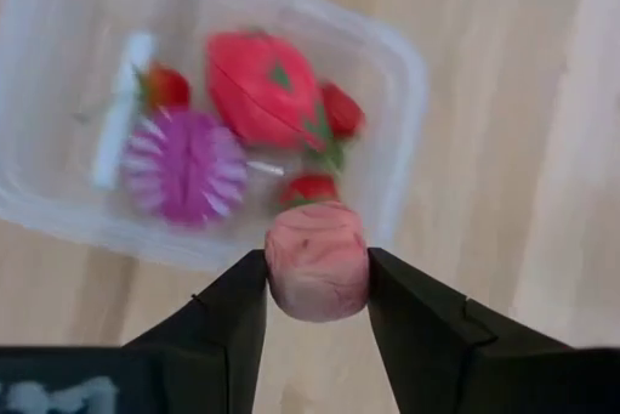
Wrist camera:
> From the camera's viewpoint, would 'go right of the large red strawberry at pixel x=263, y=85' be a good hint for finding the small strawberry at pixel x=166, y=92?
no
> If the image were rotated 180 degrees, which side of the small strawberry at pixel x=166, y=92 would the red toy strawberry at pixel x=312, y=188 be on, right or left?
left
